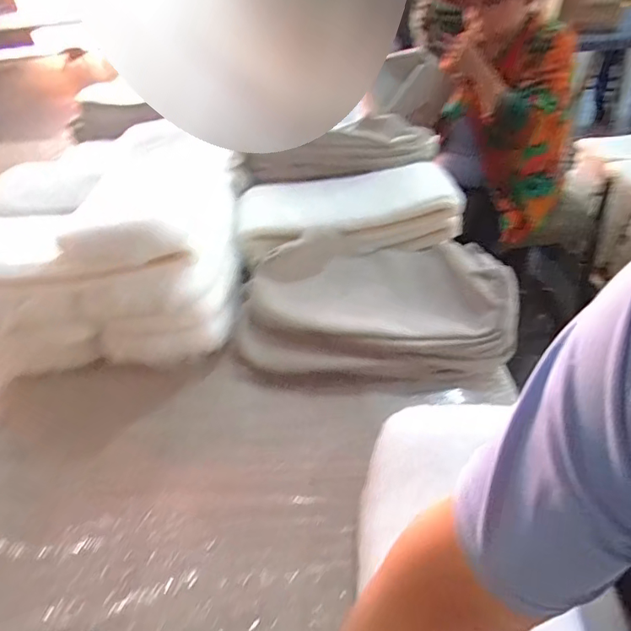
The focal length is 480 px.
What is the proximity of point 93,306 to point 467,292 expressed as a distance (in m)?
0.632

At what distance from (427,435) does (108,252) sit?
55.5 centimetres

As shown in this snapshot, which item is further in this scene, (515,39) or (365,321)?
(515,39)

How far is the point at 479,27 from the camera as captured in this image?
1.331 meters

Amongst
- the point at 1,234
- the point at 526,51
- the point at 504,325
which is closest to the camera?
the point at 504,325

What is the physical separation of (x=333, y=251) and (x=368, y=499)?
0.528m

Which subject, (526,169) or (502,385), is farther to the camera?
(526,169)

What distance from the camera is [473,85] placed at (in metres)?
1.437

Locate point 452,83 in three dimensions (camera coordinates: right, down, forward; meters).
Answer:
(0.431, -0.731, 1.514)

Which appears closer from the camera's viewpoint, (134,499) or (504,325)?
(134,499)

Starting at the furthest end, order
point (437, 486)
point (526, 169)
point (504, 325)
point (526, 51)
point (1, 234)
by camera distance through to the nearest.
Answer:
point (526, 169)
point (526, 51)
point (1, 234)
point (504, 325)
point (437, 486)

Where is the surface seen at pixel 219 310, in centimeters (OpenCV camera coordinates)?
(-16.7, -0.8, 84.0)

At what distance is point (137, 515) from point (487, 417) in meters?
0.494

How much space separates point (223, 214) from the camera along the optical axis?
1127 mm

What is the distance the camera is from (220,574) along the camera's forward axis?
23.64 inches

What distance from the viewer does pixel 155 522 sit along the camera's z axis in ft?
2.129

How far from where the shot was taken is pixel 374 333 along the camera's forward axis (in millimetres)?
790

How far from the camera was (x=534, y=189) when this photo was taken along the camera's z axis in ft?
5.187

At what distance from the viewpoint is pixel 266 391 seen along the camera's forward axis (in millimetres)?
814

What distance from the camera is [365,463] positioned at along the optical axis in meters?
0.693

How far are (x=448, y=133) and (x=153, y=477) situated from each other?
1.298 metres

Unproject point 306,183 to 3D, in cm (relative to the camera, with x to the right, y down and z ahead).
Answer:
(-2.1, -31.3, 114.0)

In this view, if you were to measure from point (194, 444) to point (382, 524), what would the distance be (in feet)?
1.045
